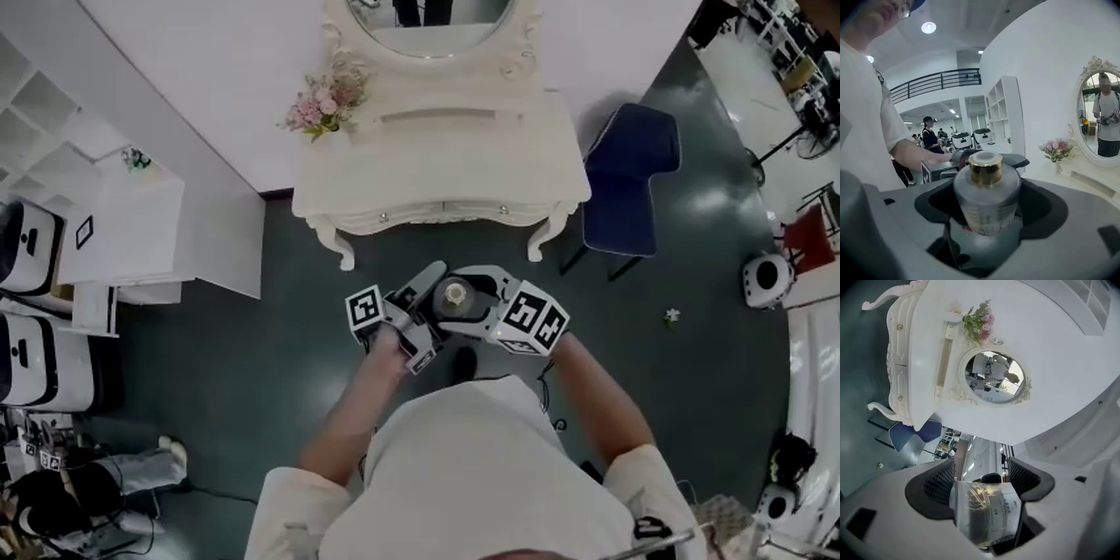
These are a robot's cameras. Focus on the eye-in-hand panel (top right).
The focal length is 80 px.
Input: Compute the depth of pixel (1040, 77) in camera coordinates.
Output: 59 cm.
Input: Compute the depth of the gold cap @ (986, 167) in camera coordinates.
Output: 6 cm.
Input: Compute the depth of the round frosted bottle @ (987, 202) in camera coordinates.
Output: 5 cm.
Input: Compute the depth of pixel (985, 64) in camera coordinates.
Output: 200 cm.
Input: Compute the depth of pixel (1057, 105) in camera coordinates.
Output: 51 cm.
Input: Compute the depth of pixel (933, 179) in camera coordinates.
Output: 11 cm.
